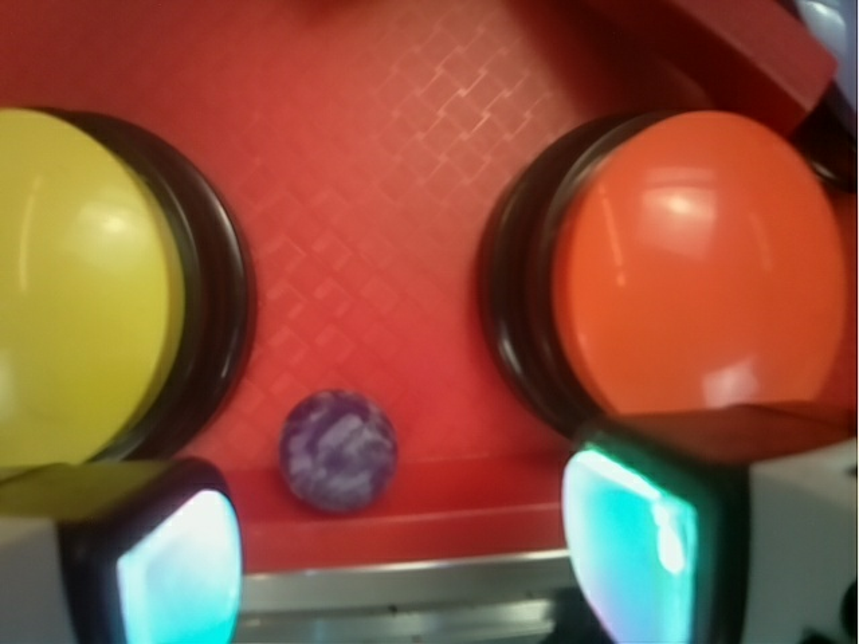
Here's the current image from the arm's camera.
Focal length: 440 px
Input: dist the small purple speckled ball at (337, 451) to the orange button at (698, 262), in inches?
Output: ~3.2 inches
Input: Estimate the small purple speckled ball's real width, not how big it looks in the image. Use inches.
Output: About 0.9 inches, judging by the image.
